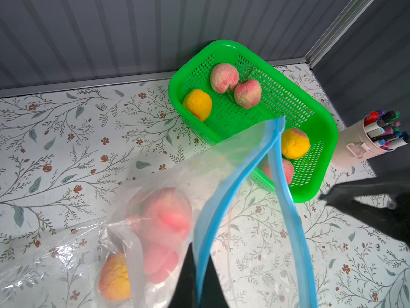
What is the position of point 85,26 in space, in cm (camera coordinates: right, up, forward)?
(-23.8, 23.6, 33.3)

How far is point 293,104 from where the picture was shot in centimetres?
46.4

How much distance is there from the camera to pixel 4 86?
378 millimetres

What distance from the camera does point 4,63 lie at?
1.110 ft

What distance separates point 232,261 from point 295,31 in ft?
2.109

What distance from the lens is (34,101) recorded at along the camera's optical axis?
0.378 meters

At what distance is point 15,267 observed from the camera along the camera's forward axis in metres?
0.278

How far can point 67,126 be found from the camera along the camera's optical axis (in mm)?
376

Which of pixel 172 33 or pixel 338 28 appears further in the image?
pixel 338 28

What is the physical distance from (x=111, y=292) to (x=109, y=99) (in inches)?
14.80

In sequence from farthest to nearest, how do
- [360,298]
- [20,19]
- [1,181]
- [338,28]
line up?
1. [338,28]
2. [360,298]
3. [1,181]
4. [20,19]

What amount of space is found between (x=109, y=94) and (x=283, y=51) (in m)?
0.578

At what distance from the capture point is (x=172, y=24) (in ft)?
1.286

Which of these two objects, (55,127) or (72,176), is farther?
(55,127)

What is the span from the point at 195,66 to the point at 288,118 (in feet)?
0.953

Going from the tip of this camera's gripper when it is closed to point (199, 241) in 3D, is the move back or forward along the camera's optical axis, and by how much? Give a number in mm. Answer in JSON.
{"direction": "back", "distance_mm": 24}

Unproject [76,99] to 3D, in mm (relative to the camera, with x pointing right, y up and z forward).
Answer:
(-309, 122, 402)

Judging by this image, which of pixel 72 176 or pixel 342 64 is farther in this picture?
pixel 342 64

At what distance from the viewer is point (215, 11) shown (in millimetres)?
404

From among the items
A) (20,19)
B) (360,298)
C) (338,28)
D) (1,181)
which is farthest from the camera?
(338,28)

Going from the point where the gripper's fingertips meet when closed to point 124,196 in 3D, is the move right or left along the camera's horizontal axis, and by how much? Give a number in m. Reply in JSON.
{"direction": "left", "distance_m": 0.160}

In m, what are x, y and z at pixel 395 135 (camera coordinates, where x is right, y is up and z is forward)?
(0.424, 0.038, 0.397)

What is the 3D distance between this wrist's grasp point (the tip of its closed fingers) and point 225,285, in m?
0.314

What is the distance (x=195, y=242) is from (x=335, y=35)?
0.797 m

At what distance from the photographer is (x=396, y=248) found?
458 mm

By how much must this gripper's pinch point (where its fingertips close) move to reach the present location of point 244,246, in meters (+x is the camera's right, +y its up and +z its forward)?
(0.089, -0.136, 0.280)

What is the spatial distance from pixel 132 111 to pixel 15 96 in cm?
25.2
